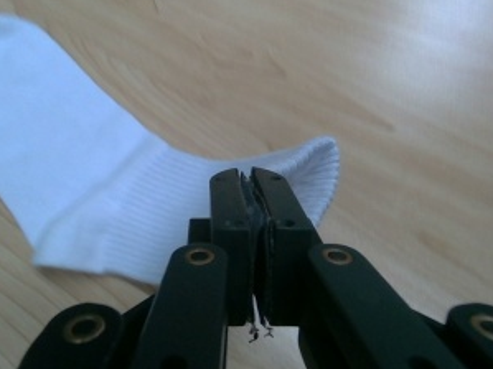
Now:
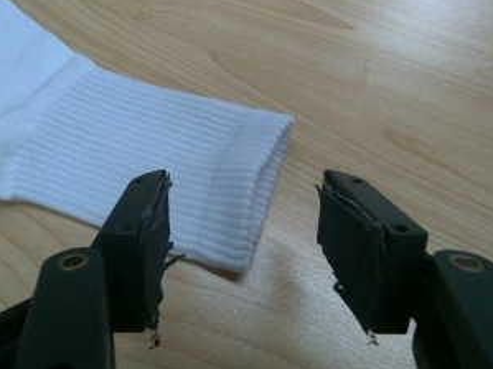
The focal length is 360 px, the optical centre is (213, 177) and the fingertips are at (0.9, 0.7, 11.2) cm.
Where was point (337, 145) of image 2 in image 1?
[376, 244]
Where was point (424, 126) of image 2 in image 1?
[454, 230]
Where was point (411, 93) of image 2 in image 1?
[443, 196]
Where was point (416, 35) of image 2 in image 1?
[450, 143]
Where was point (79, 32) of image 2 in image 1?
[149, 112]
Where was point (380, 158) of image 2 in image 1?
[413, 259]
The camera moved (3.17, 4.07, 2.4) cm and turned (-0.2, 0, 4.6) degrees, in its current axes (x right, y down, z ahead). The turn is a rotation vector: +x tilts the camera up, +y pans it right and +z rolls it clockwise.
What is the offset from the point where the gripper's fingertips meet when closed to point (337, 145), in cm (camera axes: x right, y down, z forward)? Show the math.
Match in image 1: (376, 244)
Lens distortion: small
With the camera's turn undone = (376, 244) rotated by (0.2, 0, -4.6) degrees = (381, 229)
Disparity in y = 229 - 145 = 84 px
Pixels from centre = 229 - 177 = 52 px
Depth = (focal length × move down - pixels from centre × move ahead) / disparity = (360 × 4.07 - 52 × 2.4) / 84 = (1465.2 - 124.8) / 84 = 1340.4 / 84 = 16.0 cm
Right of the camera = (x - centre x) × depth / focal length = (337 - 213) × 16.0 / 360 = 5.5 cm
Down from the camera = (y - centre y) × depth / focal length = (145 - 177) × 16.0 / 360 = -1.4 cm
Offset = (right, down, depth) - fingertips = (5.5, -1.4, 16.0) - (0.9, 0.7, 11.2) = (4.6, -2.1, 4.8) cm
Between the fingers? no
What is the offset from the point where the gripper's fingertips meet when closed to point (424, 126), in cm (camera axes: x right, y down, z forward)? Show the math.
Match in image 1: (454, 230)
Lens distortion: small
With the camera's turn undone = (454, 230) rotated by (0.2, 0, -4.6) degrees = (457, 209)
Disparity in y = 209 - 126 = 83 px
Pixels from centre = 209 - 177 = 32 px
Depth = (focal length × move down - pixels from centre × move ahead) / disparity = (360 × 4.07 - 32 × 2.4) / 83 = (1465.2 - 76.8) / 83 = 1388.4 / 83 = 16.7 cm
Right of the camera = (x - centre x) × depth / focal length = (424 - 213) × 16.7 / 360 = 9.8 cm
Down from the camera = (y - centre y) × depth / focal length = (126 - 177) × 16.7 / 360 = -2.4 cm
Offset = (right, down, depth) - fingertips = (9.8, -2.4, 16.7) - (0.9, 0.7, 11.2) = (8.9, -3.1, 5.5) cm
Between the fingers? no
